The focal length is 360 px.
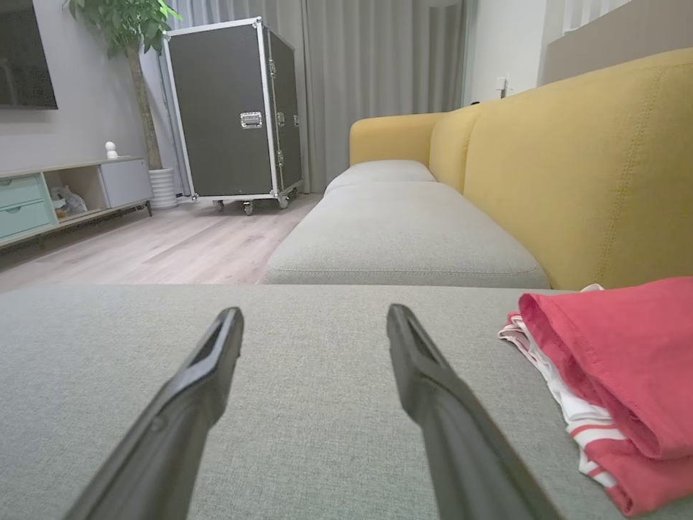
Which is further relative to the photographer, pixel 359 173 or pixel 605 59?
pixel 359 173

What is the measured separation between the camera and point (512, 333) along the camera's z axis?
35.5 cm

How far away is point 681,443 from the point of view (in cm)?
20.0

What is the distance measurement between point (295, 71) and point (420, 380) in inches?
153.22

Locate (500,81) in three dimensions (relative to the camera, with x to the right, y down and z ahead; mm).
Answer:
(864, -1002, 2166)

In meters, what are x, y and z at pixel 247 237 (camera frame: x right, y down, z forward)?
(-0.614, -0.142, 2.183)

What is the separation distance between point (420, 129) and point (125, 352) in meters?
2.691

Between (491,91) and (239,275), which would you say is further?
(491,91)

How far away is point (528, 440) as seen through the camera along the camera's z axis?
237 mm

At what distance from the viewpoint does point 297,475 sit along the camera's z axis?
0.208 m

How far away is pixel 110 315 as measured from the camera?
1.349ft

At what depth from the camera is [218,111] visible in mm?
2568

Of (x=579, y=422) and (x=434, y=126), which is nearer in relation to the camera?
(x=579, y=422)

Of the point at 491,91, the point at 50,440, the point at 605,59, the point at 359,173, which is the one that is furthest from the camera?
the point at 491,91

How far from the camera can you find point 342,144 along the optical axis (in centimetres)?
364.3

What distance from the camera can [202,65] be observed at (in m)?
2.474

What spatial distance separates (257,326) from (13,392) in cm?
22.8

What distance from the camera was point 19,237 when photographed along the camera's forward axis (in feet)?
5.767

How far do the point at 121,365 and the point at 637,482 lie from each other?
39.0cm

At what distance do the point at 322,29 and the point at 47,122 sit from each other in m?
2.412

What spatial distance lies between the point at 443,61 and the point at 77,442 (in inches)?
149.92

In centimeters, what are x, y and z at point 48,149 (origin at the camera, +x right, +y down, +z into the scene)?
(-208.6, -78.9, 232.2)

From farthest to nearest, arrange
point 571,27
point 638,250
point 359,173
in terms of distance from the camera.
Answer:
point 359,173 → point 571,27 → point 638,250
